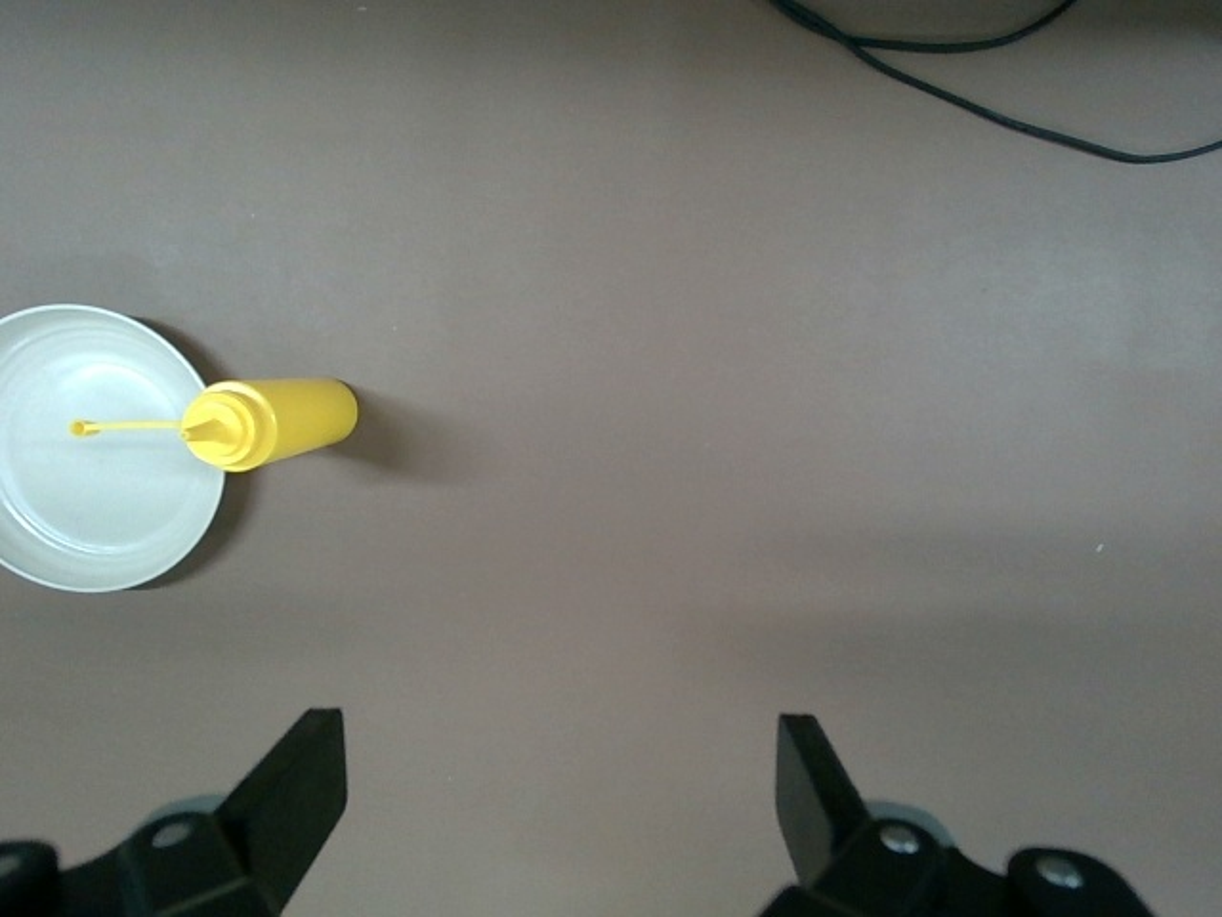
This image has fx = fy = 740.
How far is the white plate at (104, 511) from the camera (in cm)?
51.4
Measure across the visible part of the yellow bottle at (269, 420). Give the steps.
Actual size ≈ 4.6 cm
Edge pixels: (268, 381), (271, 461)
Apparent size = √((271 - 268)² + (461 - 381)²) = 80 px
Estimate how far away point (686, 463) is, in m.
0.528
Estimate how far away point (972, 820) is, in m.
0.561
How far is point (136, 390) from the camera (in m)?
0.515
